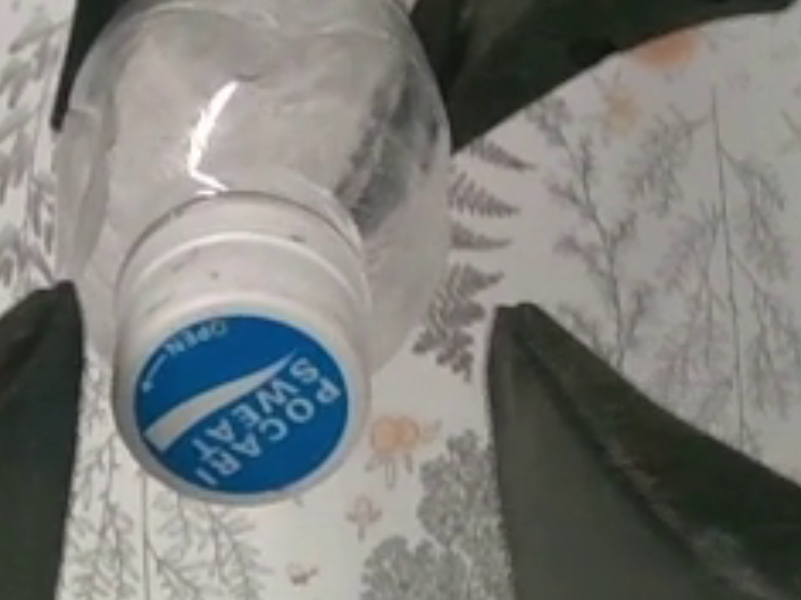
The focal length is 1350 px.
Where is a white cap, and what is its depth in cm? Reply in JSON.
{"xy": [243, 291], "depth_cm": 14.8}
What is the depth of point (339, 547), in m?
0.420
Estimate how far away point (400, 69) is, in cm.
20.2
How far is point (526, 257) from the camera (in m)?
0.468
